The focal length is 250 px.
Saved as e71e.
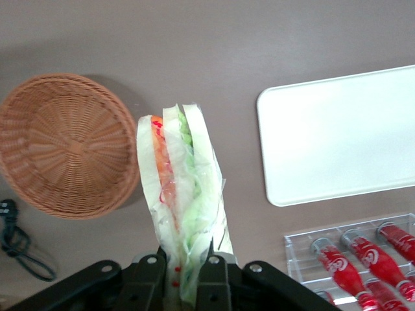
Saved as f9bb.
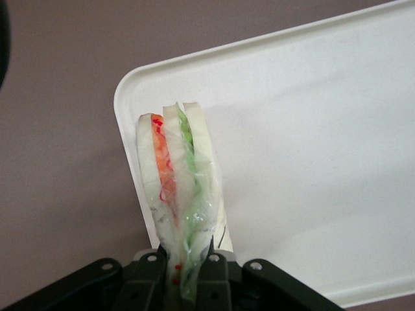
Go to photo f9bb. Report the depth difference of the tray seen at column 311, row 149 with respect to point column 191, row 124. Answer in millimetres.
about 98 mm

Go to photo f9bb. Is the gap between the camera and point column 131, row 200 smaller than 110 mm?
no

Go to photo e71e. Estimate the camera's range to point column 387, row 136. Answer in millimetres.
about 547 mm

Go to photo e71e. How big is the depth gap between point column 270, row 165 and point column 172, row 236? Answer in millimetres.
about 430 mm

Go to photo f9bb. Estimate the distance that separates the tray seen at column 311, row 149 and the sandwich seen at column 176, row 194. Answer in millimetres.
about 164 mm

